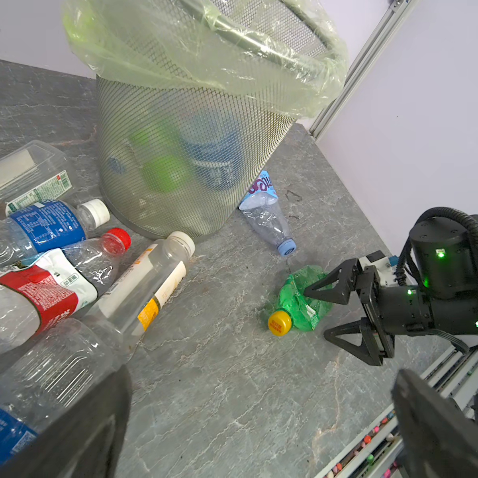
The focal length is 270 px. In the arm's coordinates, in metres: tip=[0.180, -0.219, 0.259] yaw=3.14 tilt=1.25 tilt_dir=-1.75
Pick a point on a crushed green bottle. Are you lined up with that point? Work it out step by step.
Crushed green bottle: pixel (298, 302)
Going straight down, the gripper lands at: (132, 459)
Offset right in the picture ≈ 0.183 m
Offset up in the picture ≈ 0.177 m
Picture right, in the arm's axes = (cos(yaw), sin(yaw)) = (cos(3.14), sin(3.14)) = (-1.000, 0.002)
Picture up, in the arm's axes = (-sin(yaw), cos(yaw)) = (-0.002, -1.000)
Move = offset right × picture right + offset up × picture up = 0.183 × (-1.000, 0.002) + 0.177 × (-0.002, -1.000) = (-0.183, -0.177) m
Goal = tip + move = (0.180, -0.219) + (-0.183, -0.177) = (-0.003, -0.396) m
Length of the move = √((-0.183)² + (-0.177)²) = 0.255 m
Lined up (within 0.02 m)? 0.255 ≥ 0.02, so no
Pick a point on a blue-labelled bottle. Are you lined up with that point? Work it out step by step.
Blue-labelled bottle: pixel (4, 405)
Going straight down, the gripper lands at: (132, 459)
Offset right in the picture ≈ -0.105 m
Offset up in the picture ≈ 0.022 m
Picture right, in the arm's axes = (cos(yaw), sin(yaw)) = (cos(3.14), sin(3.14)) = (-1.000, 0.002)
Picture up, in the arm's axes = (-sin(yaw), cos(yaw)) = (-0.002, -1.000)
Move = offset right × picture right + offset up × picture up = -0.105 × (-1.000, 0.002) + 0.022 × (-0.002, -1.000) = (0.105, -0.022) m
Goal = tip + move = (0.180, -0.219) + (0.105, -0.022) = (0.285, -0.241) m
Length of the move = √(0.105² + (-0.022)²) = 0.107 m
Lined up (within 0.02 m)? 0.107 ≥ 0.02, so no
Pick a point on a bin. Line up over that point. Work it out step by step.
Bin: pixel (191, 144)
Going straight down, the gripper lands at: (132, 459)
Offset right in the picture ≈ -0.035 m (measured parallel to the ground, though from here the point appears right of the landing spot)
Offset up in the picture ≈ 0.224 m
Picture right, in the arm's axes = (cos(yaw), sin(yaw)) = (cos(3.14), sin(3.14)) = (-1.000, 0.002)
Picture up, in the arm's axes = (-sin(yaw), cos(yaw)) = (-0.002, -1.000)
Move = offset right × picture right + offset up × picture up = -0.035 × (-1.000, 0.002) + 0.224 × (-0.002, -1.000) = (0.035, -0.224) m
Goal = tip + move = (0.180, -0.219) + (0.035, -0.224) = (0.215, -0.443) m
Length of the move = √(0.035² + (-0.224)²) = 0.227 m
Lined up to begin with (within 0.02 m)? 0.227 ≥ 0.02, so no
